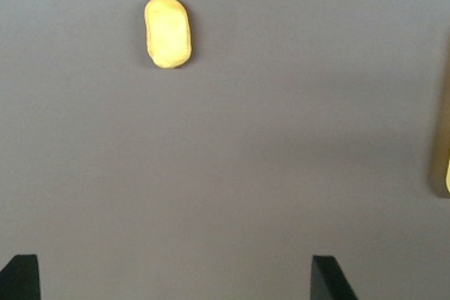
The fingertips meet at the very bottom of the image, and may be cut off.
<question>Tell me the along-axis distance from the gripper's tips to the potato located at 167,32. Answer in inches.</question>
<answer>16.4 inches</answer>
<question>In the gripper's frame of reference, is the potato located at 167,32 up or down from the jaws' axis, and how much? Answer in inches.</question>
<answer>up 4.9 inches</answer>
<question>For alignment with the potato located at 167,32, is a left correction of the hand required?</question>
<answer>yes</answer>
